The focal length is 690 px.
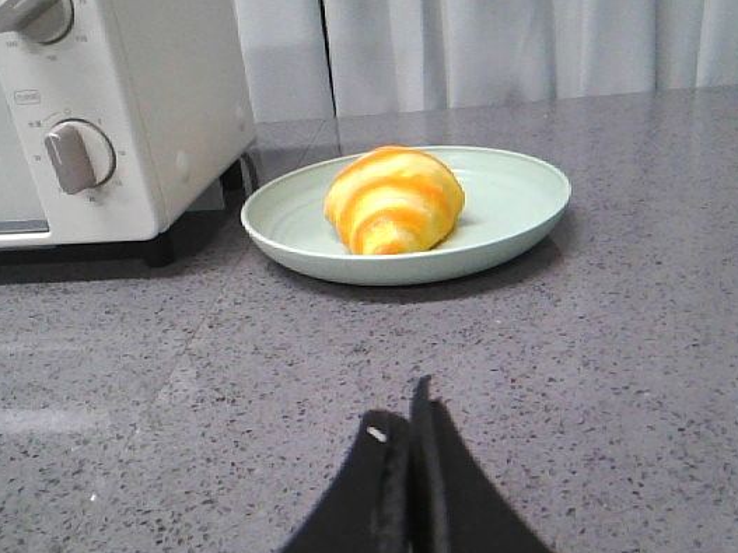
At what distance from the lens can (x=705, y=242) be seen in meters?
0.378

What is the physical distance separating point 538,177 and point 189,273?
0.741 ft

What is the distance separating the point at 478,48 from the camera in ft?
2.340

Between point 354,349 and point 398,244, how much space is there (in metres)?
0.072

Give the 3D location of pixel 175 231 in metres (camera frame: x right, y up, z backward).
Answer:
(-0.132, 0.031, -0.479)

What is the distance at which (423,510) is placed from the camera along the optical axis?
8.6cm

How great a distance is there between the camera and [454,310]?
1.111ft

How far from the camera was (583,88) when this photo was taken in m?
0.724

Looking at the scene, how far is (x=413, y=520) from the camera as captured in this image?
96mm

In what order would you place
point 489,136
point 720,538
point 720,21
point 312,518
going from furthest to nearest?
1. point 720,21
2. point 489,136
3. point 720,538
4. point 312,518

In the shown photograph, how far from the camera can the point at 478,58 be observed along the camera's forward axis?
2.357 ft

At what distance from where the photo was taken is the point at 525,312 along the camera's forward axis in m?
0.328

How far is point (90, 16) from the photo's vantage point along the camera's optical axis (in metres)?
0.338

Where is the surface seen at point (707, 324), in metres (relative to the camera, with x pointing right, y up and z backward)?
(0.150, -0.021, -0.302)

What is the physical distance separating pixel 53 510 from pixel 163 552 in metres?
0.050

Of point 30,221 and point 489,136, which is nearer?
point 30,221

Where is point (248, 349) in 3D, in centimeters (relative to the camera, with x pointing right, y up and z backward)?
(-5.6, -3.4, -32.5)

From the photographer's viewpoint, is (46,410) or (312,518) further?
(46,410)

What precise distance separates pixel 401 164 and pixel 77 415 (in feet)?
0.693

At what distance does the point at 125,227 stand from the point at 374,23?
429 mm

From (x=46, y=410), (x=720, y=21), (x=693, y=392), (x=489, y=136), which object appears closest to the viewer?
(x=693, y=392)

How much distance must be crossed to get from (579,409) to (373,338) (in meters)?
0.102

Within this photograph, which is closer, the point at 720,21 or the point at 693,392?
the point at 693,392
